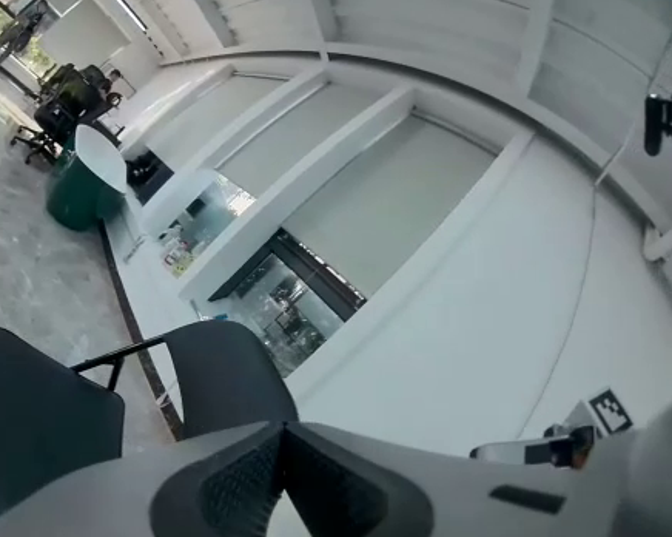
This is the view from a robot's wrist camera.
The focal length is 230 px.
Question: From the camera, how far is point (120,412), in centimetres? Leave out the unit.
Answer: 34.4

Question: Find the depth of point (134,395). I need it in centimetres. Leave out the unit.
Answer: 75.4

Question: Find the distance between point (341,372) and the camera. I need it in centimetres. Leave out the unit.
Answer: 88.6

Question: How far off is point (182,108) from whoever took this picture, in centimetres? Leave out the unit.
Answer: 252.6

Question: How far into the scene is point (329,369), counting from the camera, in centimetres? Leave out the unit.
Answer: 87.6

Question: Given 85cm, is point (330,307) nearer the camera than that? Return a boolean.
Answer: false

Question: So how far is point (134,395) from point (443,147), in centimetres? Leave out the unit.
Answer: 237.2

